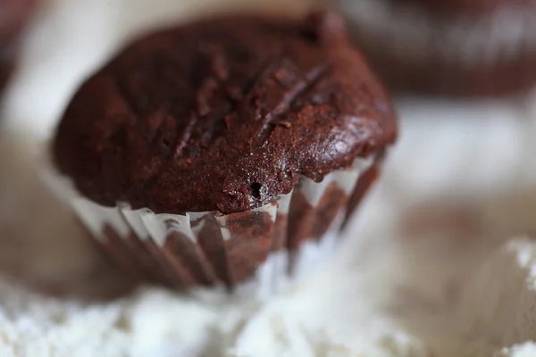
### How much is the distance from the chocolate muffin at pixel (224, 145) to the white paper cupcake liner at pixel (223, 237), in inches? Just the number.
0.7

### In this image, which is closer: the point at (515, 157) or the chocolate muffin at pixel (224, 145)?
chocolate muffin at pixel (224, 145)

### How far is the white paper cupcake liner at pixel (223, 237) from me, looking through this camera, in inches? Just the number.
6.8

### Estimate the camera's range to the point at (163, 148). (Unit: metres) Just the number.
0.170

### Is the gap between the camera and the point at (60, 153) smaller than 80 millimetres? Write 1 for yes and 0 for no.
0

